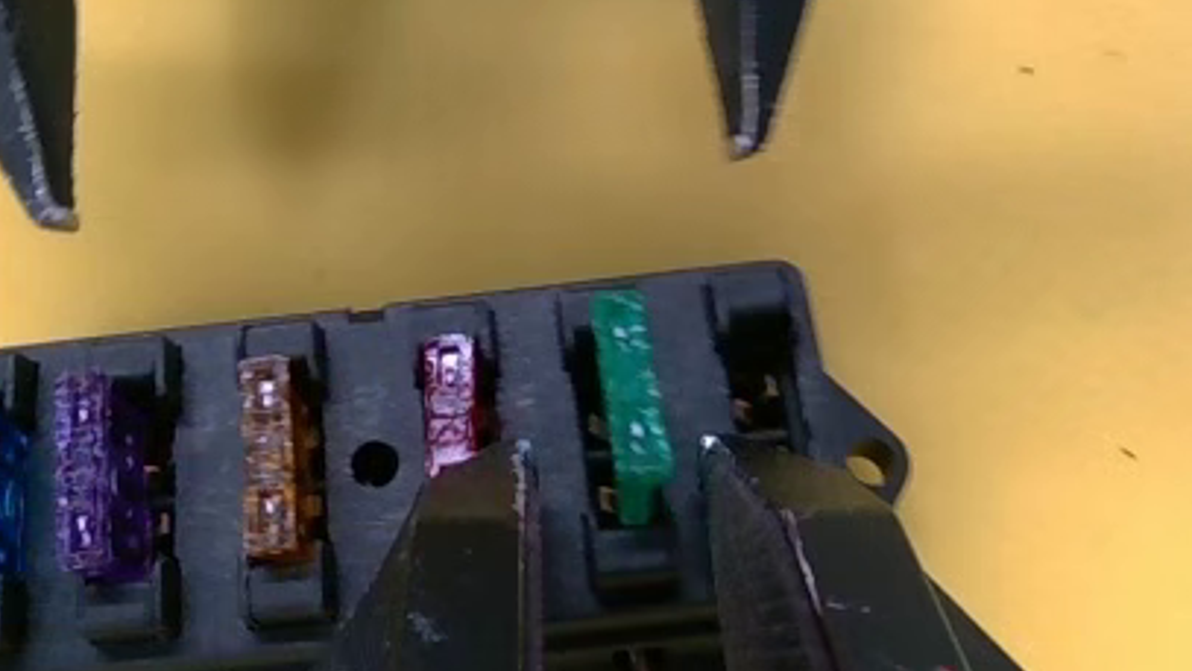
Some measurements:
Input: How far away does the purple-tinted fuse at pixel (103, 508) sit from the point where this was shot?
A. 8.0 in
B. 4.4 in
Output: B
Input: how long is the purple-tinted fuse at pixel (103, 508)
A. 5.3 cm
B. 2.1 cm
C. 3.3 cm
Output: B
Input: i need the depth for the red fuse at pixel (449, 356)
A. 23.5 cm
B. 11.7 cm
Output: B
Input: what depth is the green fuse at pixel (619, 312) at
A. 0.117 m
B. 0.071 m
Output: A
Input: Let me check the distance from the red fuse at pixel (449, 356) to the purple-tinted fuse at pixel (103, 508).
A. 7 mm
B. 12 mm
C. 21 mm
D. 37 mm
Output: D
